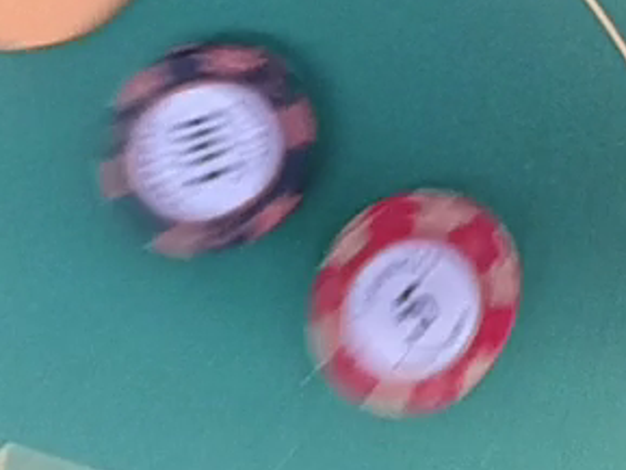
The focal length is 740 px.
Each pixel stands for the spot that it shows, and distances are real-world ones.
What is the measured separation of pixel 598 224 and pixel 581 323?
0.02 metres

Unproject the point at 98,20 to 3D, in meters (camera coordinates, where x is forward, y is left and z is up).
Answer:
(0.147, 0.046, 0.045)

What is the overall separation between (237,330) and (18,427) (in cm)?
5.4

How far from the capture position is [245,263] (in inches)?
5.99

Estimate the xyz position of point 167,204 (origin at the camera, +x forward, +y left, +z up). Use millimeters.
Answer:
(141, 28, 6)

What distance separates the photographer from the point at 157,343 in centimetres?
15.2

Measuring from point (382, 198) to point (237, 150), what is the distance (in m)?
0.03

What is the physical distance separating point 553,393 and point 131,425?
9.3cm

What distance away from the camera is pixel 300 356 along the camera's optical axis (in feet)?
0.51

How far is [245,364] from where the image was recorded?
0.503ft

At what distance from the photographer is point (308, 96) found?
0.499 ft

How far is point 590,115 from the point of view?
15.6 cm

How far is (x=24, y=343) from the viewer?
150 millimetres

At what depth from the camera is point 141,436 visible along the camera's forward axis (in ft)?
0.50

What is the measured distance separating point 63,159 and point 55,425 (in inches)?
2.29

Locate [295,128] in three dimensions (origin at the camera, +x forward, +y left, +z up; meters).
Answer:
(0.148, 0.003, 0.021)

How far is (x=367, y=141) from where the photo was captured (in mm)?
153

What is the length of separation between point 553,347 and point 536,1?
0.08m
